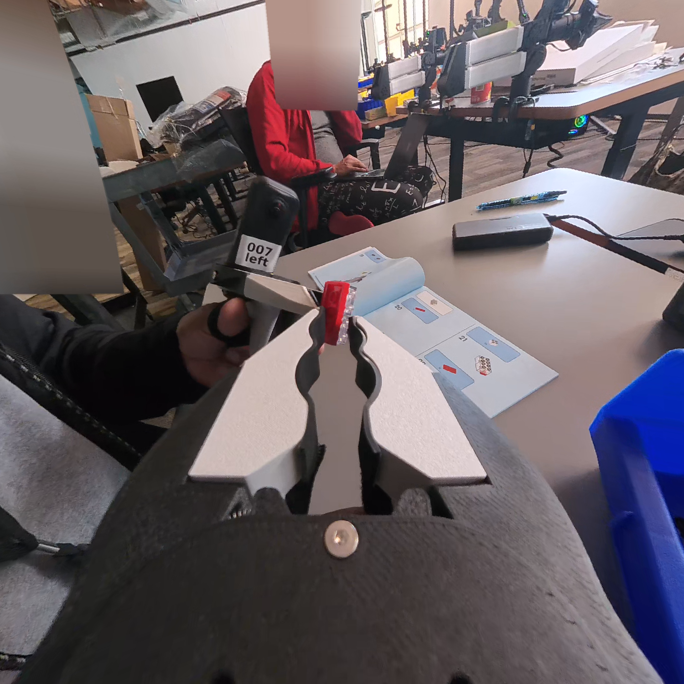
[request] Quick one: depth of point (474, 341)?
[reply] Close to 31.3 cm.
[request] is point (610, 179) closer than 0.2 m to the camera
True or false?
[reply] False.
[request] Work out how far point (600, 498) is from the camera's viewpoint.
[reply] It's 19.3 cm away.
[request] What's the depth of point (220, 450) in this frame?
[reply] 6.9 cm from the camera.
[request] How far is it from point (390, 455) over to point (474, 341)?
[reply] It's about 27.9 cm.
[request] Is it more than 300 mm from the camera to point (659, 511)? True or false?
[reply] False.
